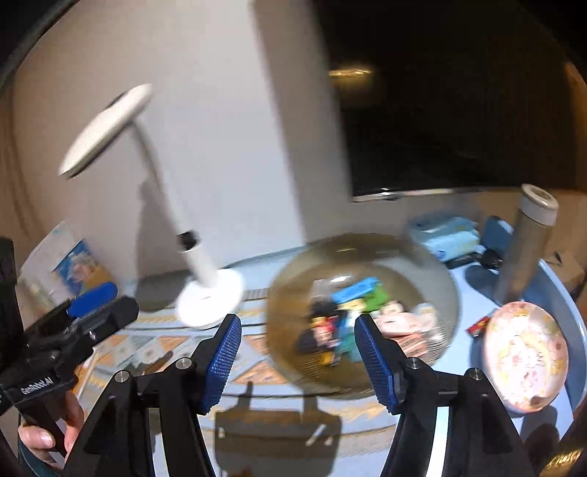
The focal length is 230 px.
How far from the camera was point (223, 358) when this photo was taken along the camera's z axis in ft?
0.30

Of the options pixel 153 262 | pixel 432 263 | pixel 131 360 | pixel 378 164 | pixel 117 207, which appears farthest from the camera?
pixel 153 262

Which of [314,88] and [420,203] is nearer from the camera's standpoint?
[314,88]

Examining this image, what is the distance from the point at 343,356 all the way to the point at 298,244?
271 mm

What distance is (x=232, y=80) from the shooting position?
0.28 metres

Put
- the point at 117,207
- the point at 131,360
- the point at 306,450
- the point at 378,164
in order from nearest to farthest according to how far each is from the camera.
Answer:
the point at 306,450 → the point at 378,164 → the point at 131,360 → the point at 117,207

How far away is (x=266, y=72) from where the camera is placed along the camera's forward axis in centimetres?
27.4

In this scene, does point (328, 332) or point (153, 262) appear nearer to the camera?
point (328, 332)

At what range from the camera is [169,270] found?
0.54 m

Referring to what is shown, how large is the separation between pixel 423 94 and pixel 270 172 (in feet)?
0.95

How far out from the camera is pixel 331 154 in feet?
1.20

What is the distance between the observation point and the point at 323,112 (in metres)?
0.32

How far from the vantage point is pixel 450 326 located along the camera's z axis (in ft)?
0.71

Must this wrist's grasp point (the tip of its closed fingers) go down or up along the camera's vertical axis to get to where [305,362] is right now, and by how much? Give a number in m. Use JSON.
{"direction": "down", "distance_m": 0.088}

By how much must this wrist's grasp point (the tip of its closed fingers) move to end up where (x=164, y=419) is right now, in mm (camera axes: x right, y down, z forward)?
(-40, 11, -83)

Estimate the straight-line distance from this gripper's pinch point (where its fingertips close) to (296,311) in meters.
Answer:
0.22

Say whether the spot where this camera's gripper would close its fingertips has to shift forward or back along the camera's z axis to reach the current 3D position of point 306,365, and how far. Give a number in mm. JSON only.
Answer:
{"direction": "forward", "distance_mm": 120}

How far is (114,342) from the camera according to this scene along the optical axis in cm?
39.8

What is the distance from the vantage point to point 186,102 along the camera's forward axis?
297mm

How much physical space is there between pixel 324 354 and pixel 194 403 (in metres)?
0.24

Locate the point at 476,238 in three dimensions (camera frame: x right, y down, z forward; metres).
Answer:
(0.370, -0.044, 0.355)

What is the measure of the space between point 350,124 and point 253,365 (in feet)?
1.20

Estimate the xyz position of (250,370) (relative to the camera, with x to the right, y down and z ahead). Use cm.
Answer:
(-6.8, 16.5, 30.7)

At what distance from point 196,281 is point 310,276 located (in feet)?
0.90

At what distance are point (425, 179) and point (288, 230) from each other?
28.2 centimetres

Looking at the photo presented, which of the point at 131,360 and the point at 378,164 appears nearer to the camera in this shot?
the point at 378,164

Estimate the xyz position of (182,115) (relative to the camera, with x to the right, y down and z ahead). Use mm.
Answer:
(-206, -262, 311)
